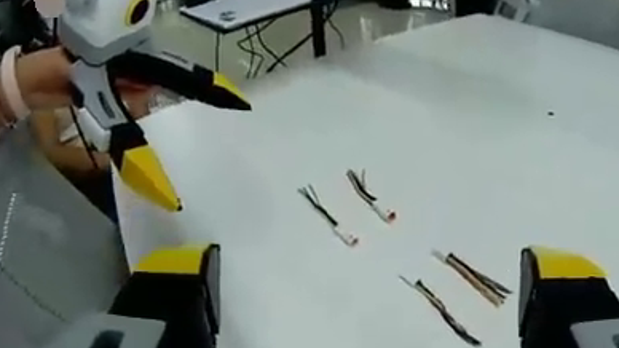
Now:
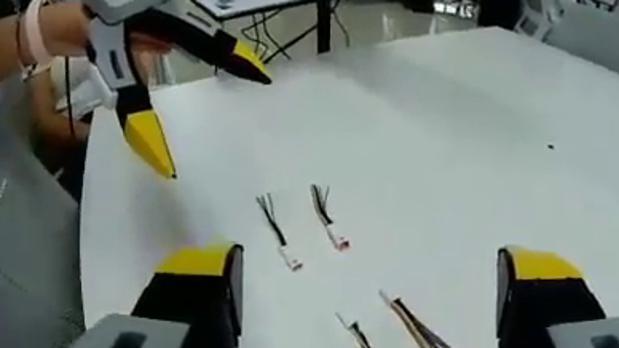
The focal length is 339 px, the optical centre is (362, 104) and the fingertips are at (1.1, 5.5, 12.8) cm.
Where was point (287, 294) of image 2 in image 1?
[349, 267]
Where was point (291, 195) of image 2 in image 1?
[330, 182]
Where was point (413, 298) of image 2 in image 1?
[463, 251]
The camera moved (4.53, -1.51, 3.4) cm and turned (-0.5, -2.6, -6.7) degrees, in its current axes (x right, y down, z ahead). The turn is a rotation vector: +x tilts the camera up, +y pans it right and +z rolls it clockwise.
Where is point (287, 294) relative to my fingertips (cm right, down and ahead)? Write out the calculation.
In image 1: (349, 267)
Lens distortion: too large to triangulate
Estimated depth ≈ 23.4 cm
Right of the camera ≈ -5.9 cm
Down from the camera ≈ 15.1 cm
Offset = (right, down, depth) − fingertips = (-5.9, 15.1, 23.4) − (1.1, 5.5, 12.8) = (-7.0, 9.6, 10.6) cm
If I closed now, would that point be between the fingertips? no
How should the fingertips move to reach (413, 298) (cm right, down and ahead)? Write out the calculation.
In image 1: (463, 251)
Lens distortion: large, but it mostly cancels out here
With the camera's turn undone = (463, 251) rotated by (0.5, 2.6, 6.7) degrees = (462, 261)
Parallax in x = 462 − 413 = 49 px
Pixels from centre = 462 − 362 = 100 px
Depth = (focal length × move right − pixels from centre × move ahead) ÷ parallax = (339 × 4.53 − 100 × 3.4) ÷ 49 = (1535.67 − 340) ÷ 49 = 1195.67 ÷ 49 = 24.4 cm
Right of the camera ≈ 4.3 cm
Down from the camera ≈ 15.9 cm
Offset = (right, down, depth) − fingertips = (4.3, 15.9, 24.4) − (1.1, 5.5, 12.8) = (3.2, 10.4, 11.6) cm
If I closed now, would that point be between the fingertips? no
